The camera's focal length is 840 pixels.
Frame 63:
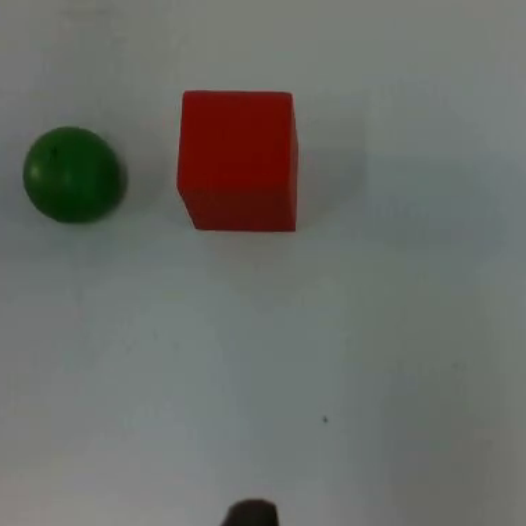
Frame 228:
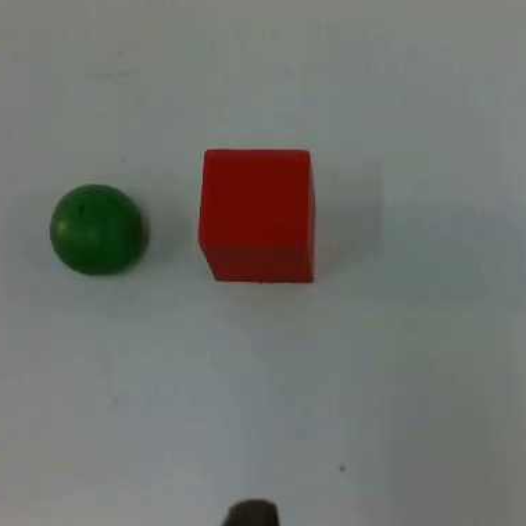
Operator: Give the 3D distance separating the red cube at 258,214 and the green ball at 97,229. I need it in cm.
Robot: Taking depth into account, the red cube at 258,214 and the green ball at 97,229 are 7.8 cm apart.
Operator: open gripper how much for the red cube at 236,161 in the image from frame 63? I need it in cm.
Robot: To grasp the red cube at 236,161 in the image from frame 63, the gripper must open about 5.1 cm.
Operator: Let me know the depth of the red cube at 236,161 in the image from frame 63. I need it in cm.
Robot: The distance from the camera to the red cube at 236,161 in the image from frame 63 comes out to 35.7 cm.
